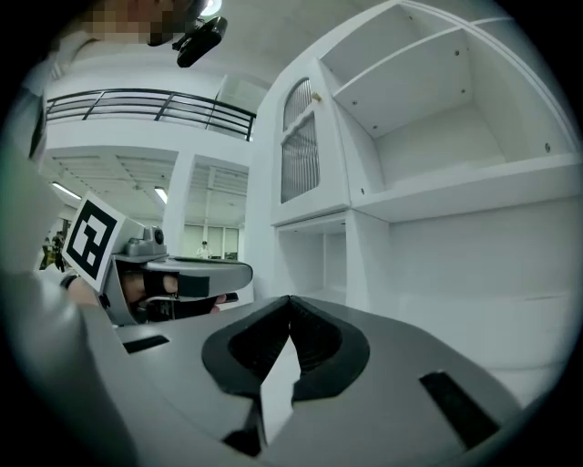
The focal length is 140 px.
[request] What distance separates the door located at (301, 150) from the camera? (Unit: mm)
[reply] 368
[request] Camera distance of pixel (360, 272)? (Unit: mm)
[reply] 233
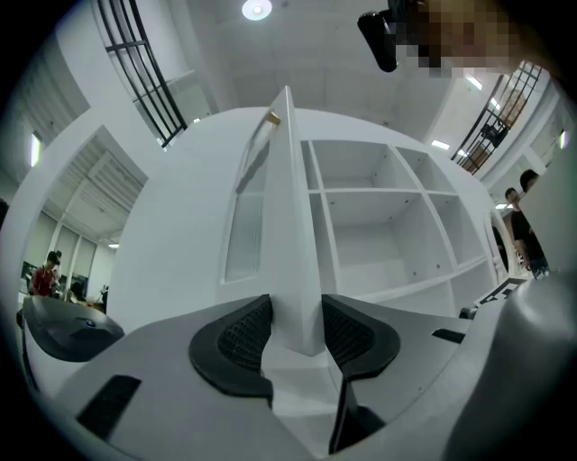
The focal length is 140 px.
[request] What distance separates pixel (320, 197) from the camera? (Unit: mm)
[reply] 398
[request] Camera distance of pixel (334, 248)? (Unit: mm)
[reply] 319
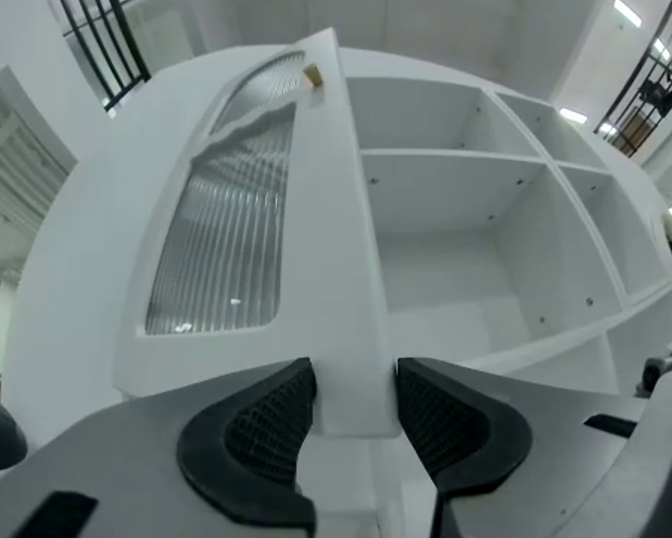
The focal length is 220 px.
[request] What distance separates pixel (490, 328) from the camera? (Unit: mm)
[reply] 420
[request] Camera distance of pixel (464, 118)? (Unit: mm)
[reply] 506
